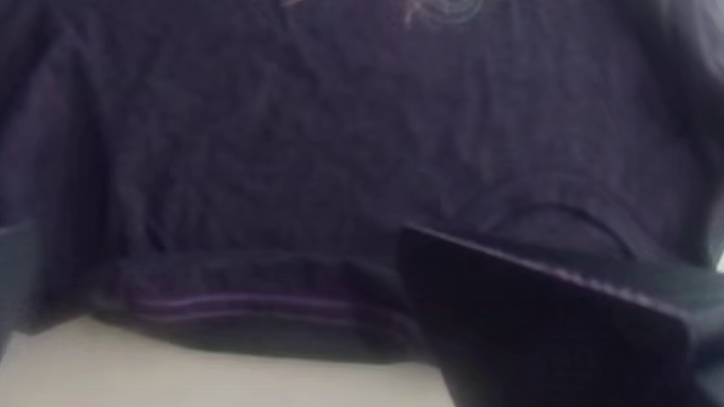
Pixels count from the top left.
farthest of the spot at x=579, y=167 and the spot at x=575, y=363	the spot at x=579, y=167
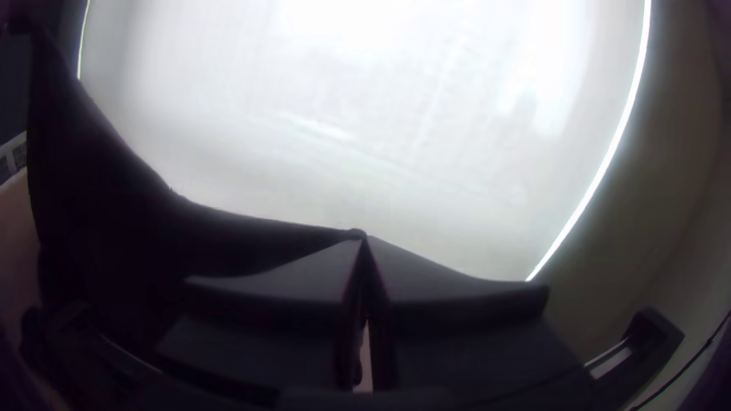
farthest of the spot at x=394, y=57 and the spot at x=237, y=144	the spot at x=237, y=144
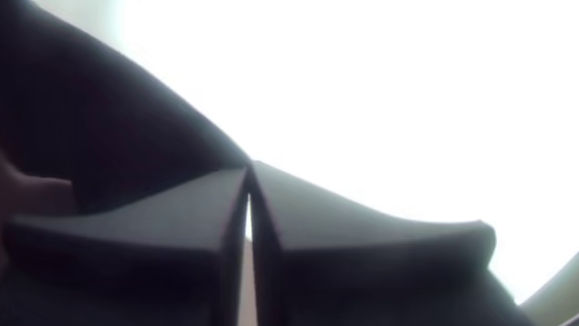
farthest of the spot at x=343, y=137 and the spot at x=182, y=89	the spot at x=182, y=89
